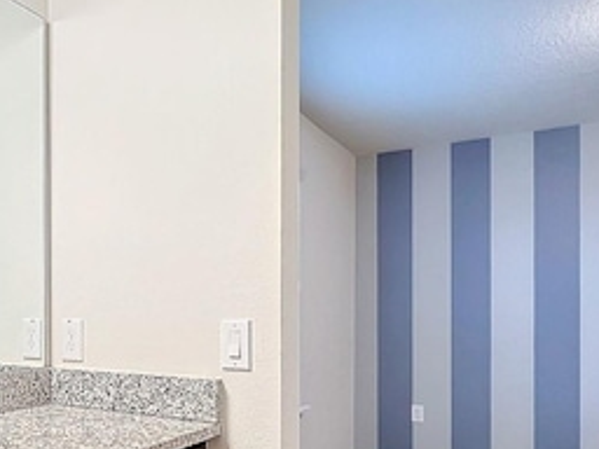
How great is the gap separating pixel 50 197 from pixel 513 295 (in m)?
3.77

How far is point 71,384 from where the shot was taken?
1693mm

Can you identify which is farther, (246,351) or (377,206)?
(377,206)

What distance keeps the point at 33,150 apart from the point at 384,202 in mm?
3676

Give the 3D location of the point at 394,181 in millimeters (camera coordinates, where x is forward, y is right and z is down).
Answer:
(5209, 629, -289)

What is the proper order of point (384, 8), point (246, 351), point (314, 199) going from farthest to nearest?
point (314, 199)
point (384, 8)
point (246, 351)

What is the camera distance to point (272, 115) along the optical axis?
1.59 metres

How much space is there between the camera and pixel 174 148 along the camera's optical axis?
5.50 ft

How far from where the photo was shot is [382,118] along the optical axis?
4372 mm

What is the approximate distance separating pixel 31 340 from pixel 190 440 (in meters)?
0.64

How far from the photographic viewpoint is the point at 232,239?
1591 millimetres

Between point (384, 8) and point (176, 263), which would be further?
point (384, 8)

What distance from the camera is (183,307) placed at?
63.6 inches

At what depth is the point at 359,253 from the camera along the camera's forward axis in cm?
522

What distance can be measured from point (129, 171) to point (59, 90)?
15.0 inches

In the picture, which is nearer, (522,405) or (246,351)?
(246,351)

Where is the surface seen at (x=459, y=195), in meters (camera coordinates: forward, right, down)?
(5.03, 1.04, -0.16)

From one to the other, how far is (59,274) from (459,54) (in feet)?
7.66

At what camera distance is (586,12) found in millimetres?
3078

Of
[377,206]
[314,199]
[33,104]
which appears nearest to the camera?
[33,104]

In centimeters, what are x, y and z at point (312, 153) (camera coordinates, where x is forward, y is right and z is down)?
(431, 3, -43)

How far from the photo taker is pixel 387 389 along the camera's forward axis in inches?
199

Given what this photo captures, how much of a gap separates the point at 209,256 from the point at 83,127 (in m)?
0.58
